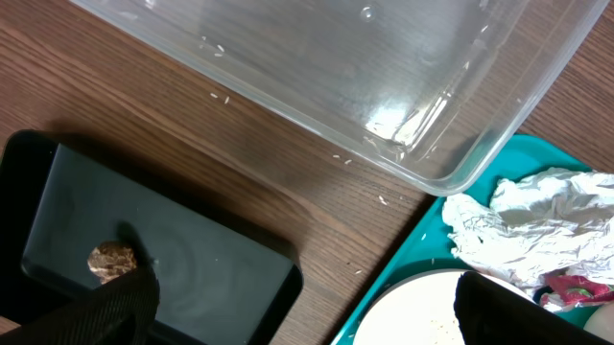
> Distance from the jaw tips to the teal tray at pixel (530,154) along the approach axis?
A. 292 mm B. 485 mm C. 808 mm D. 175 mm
D.
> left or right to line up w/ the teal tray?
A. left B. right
B.
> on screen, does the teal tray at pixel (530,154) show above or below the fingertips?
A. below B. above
B.
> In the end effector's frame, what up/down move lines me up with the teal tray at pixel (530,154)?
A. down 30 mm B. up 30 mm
A.
